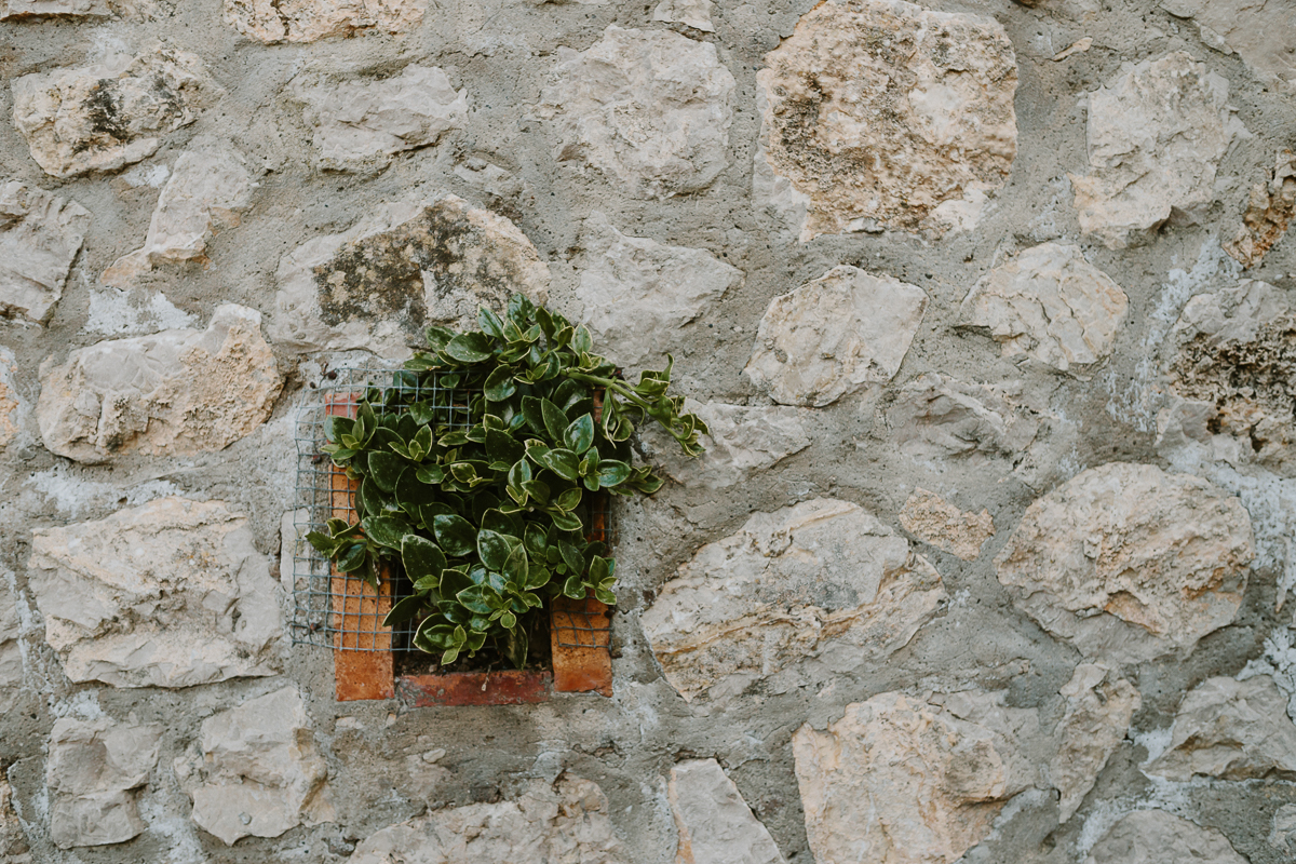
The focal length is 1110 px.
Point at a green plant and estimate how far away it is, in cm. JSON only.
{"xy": [494, 474], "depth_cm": 102.5}
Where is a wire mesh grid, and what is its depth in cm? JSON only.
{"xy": [335, 499], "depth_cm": 106.7}
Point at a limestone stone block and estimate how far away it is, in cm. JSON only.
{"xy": [791, 597], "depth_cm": 108.5}
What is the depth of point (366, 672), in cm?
105.4
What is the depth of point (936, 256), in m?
1.11
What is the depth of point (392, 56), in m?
1.10
